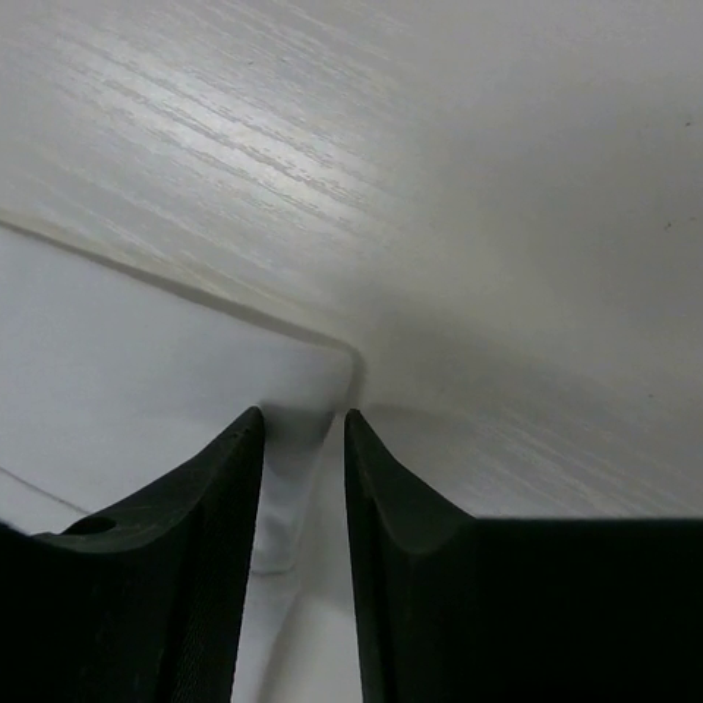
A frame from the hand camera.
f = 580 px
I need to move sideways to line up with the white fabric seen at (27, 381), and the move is 3.2 inches left.
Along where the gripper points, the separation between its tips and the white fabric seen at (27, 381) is 0.7 inches.
